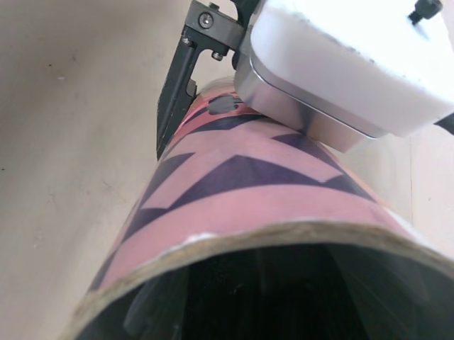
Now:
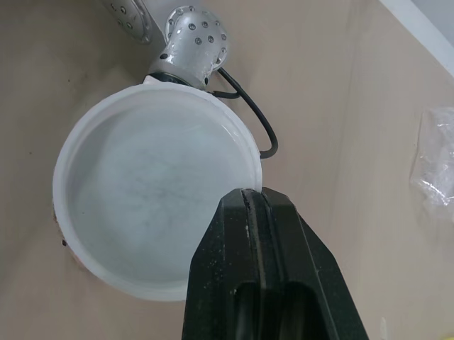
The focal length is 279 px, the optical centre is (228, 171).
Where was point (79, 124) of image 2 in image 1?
moved
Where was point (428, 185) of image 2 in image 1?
out of view
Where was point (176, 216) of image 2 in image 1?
out of view
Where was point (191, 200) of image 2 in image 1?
out of view
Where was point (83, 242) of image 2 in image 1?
moved
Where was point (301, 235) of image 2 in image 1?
on the gripper
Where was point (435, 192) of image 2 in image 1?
out of view
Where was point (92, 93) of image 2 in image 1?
[122, 126]
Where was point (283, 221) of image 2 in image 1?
on the gripper
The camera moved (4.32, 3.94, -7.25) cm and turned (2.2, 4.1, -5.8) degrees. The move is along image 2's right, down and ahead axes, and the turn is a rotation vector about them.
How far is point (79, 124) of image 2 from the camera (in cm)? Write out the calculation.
In image 1: it moved, so can't triangulate
Depth ≈ 9.2 cm
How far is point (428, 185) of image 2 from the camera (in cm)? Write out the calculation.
In image 1: out of view, so can't triangulate
Depth ≈ 47.8 cm
